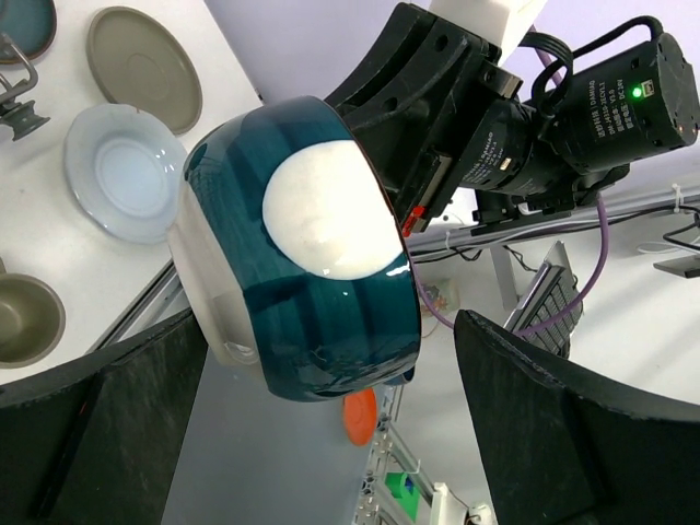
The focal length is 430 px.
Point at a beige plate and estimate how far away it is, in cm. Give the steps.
Pixel: (142, 68)
Edge pixels: (88, 38), (201, 95)
Span in the image = sqrt((201 - 88)**2 + (95 - 38)**2) = 127 px
Actual span ~ 14.0 cm
Distance from the camera = focal length * actual span / span in the image = 430 * 14.0 / 127 = 47.4 cm
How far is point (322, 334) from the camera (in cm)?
11.3
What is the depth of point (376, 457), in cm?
78.8
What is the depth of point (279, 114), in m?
0.13
